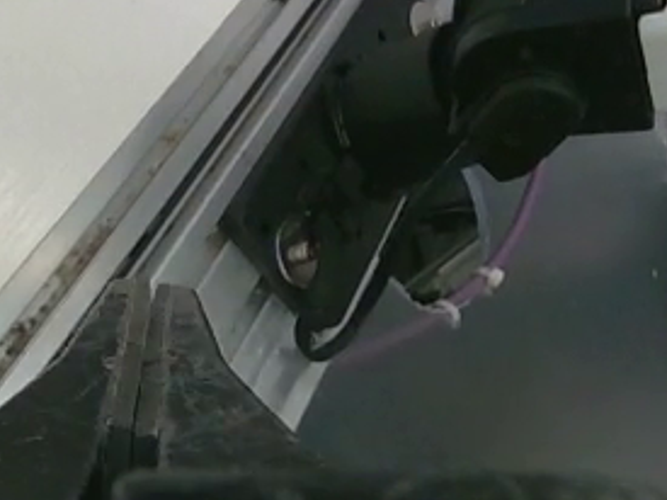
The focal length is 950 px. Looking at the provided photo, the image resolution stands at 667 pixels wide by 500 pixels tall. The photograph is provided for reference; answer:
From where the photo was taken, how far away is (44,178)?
321 millimetres

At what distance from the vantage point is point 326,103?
0.427m

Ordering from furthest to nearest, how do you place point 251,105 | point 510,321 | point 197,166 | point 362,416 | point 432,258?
point 510,321 → point 432,258 → point 251,105 → point 197,166 → point 362,416

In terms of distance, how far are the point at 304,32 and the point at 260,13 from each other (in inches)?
1.16

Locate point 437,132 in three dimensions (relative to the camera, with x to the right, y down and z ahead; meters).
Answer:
(0.041, -0.048, 0.392)

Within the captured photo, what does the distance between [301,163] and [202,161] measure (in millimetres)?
47

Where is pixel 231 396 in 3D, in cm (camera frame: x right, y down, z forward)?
(-1.1, 1.5, 9.7)

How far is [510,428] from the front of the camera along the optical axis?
1.636 ft

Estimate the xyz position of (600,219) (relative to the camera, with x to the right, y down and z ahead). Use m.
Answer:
(0.163, -0.020, 0.619)

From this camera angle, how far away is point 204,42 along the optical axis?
0.394 meters

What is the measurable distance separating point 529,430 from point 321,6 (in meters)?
0.241

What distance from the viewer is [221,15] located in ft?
1.327

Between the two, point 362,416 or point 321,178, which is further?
point 321,178

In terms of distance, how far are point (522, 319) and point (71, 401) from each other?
1.496 ft

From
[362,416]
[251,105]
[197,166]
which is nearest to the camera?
[362,416]

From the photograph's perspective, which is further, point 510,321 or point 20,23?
point 510,321

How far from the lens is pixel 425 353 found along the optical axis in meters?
0.461

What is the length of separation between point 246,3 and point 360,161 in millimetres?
87

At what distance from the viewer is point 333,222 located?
0.420 metres

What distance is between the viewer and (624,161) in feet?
2.178

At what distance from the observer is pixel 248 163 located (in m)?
0.396

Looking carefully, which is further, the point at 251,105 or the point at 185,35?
the point at 251,105

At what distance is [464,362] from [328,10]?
184 mm
